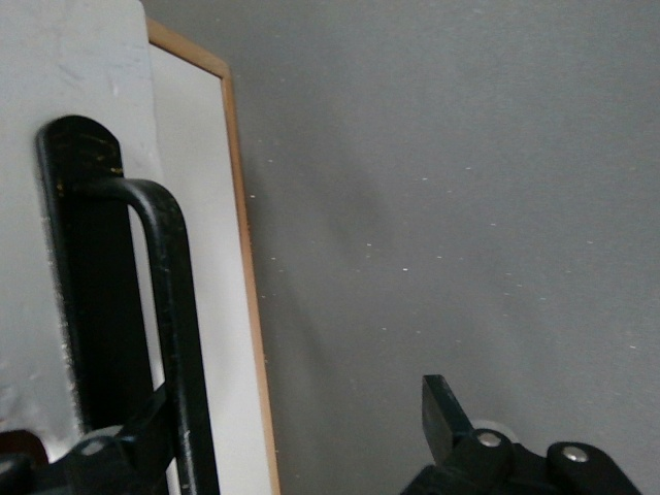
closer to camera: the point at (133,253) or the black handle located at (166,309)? black handle located at (166,309)
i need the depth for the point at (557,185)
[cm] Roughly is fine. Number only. 23
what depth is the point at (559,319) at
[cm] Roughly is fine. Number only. 24
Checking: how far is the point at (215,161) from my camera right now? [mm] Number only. 260
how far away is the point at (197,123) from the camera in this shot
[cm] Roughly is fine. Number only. 24
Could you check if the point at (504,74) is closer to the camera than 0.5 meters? yep
